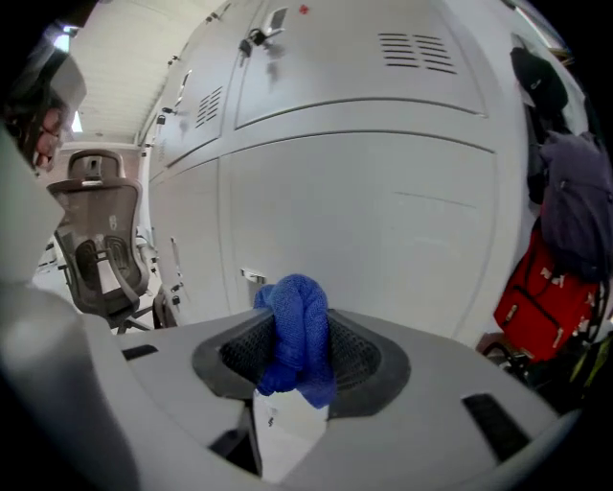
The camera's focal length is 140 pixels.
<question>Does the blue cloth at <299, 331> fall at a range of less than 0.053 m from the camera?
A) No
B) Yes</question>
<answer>A) No</answer>
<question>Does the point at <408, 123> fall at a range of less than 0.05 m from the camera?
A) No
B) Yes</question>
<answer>A) No</answer>
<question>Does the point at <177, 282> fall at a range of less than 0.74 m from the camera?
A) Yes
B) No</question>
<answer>A) Yes</answer>
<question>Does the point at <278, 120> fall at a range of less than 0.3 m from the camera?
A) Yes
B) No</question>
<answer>A) Yes</answer>
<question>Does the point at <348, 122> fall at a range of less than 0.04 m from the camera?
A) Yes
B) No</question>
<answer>B) No</answer>
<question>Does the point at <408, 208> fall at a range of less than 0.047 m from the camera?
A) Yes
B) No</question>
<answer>B) No</answer>
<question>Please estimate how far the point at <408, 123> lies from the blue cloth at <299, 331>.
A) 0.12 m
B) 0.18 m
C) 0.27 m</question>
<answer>B) 0.18 m</answer>
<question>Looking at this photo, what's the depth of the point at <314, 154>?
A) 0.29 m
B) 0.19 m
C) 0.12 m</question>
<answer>C) 0.12 m</answer>
